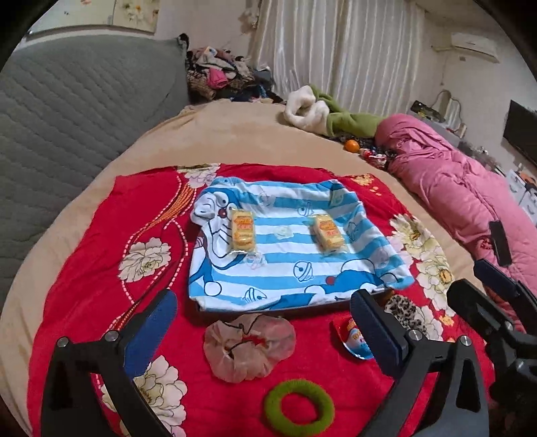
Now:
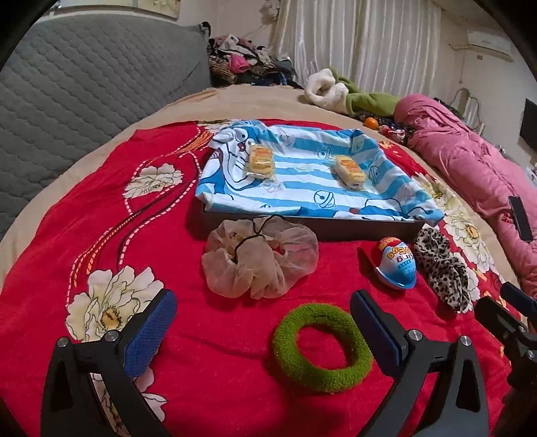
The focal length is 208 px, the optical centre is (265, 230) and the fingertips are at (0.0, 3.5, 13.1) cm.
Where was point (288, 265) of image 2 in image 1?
[271, 355]
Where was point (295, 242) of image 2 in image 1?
[277, 340]
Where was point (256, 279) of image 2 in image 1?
[249, 372]
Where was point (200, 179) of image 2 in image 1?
[190, 274]
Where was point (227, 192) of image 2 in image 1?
[214, 277]
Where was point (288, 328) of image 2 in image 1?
[274, 399]
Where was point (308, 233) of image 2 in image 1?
[286, 328]
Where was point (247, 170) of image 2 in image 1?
[230, 247]
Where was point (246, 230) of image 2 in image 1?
[237, 336]
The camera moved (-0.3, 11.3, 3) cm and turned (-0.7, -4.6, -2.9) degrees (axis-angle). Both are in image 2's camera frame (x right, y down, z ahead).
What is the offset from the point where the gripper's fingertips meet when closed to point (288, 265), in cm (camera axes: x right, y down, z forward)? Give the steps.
In image 1: (271, 355)
Lens distortion: too large to triangulate
Estimated depth ≈ 18.2 cm
Right of the camera = (x − centre x) × depth / focal length = (288 − 265) × 18.2 / 208 = 2.0 cm
Down from the camera = (y − centre y) × depth / focal length = (265 − 230) × 18.2 / 208 = 3.1 cm
From the fingertips = (right, down, depth) − fingertips = (2.0, 3.1, 18.2) − (0.0, 3.5, 13.1) = (2.0, -0.4, 5.1) cm
Between the fingers? no
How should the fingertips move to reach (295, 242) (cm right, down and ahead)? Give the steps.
In image 1: (277, 340)
Lens distortion: too large to triangulate
Estimated depth ≈ 18.9 cm
Right of the camera = (x − centre x) × depth / focal length = (295 − 265) × 18.9 / 208 = 2.7 cm
Down from the camera = (y − centre y) × depth / focal length = (242 − 230) × 18.9 / 208 = 1.1 cm
From the fingertips = (right, down, depth) − fingertips = (2.7, 1.1, 18.9) − (0.0, 3.5, 13.1) = (2.7, -2.4, 5.8) cm
Between the fingers? no
